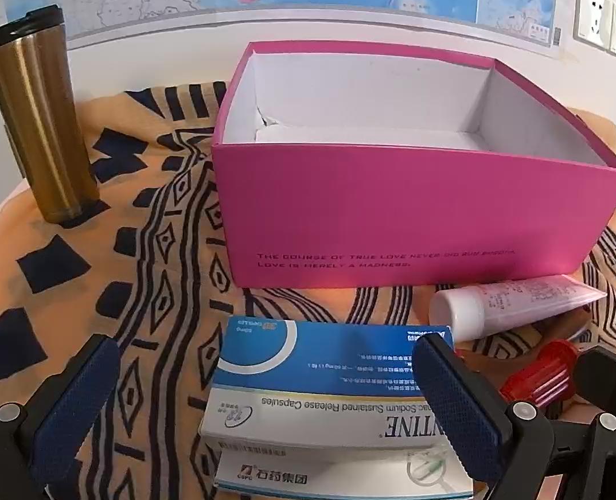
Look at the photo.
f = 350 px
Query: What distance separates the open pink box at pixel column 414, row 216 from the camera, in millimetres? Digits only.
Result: 188
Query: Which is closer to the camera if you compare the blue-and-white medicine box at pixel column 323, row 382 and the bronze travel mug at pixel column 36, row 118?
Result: blue-and-white medicine box
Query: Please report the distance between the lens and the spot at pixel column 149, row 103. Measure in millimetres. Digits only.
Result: 359
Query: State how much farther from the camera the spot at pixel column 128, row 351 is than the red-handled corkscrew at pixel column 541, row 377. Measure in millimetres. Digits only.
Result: 41
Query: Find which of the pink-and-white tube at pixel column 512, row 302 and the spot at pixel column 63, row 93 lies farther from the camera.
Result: spot at pixel column 63, row 93
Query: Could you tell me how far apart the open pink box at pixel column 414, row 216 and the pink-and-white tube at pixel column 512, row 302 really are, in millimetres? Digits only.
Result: 82
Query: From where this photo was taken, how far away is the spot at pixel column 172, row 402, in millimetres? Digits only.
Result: 164
